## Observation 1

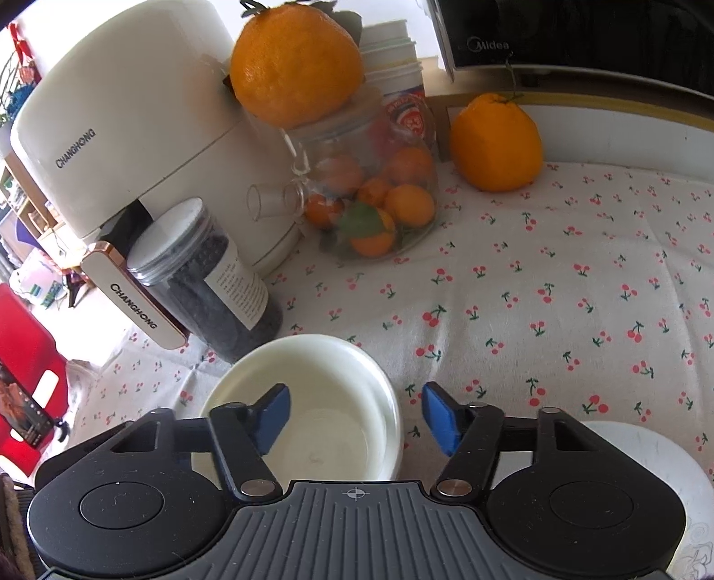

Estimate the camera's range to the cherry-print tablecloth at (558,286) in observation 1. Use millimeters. about 211 mm
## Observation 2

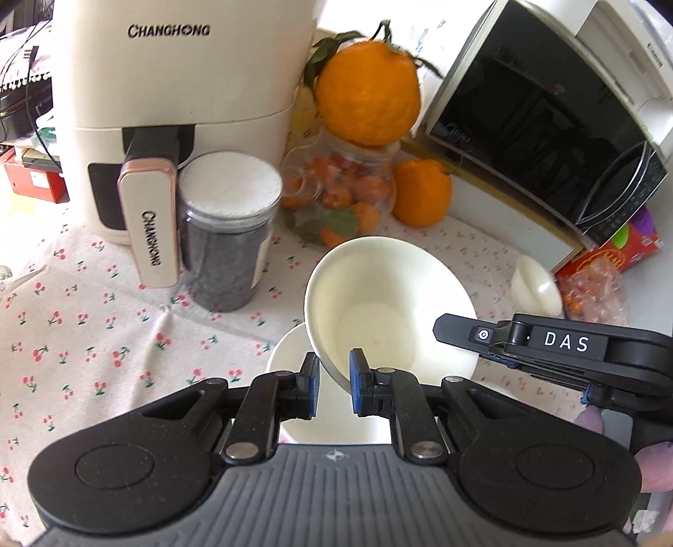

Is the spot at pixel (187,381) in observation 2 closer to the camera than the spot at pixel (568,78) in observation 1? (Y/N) Y
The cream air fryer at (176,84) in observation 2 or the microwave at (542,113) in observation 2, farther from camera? the microwave
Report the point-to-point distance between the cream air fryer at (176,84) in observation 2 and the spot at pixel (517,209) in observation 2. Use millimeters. about 536 mm
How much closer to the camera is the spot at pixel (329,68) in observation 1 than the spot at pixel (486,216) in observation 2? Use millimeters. 321 mm
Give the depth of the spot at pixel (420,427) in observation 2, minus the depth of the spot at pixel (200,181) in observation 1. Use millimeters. -158 mm
